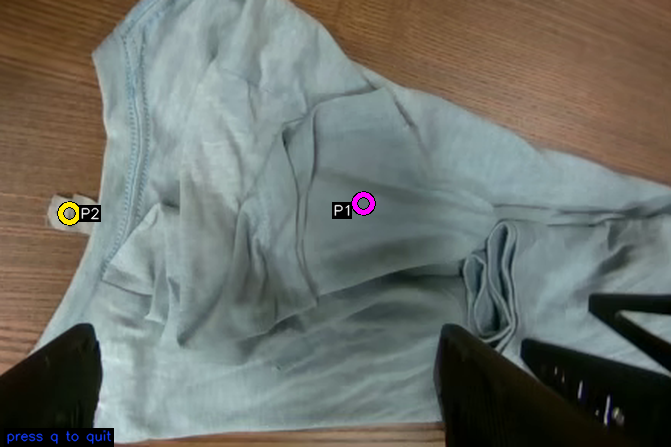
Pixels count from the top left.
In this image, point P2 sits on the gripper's left.
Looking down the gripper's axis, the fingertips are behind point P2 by 0.133 metres.
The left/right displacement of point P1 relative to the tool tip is 0.052 metres to the right.
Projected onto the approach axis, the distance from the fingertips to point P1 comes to 0.178 metres.
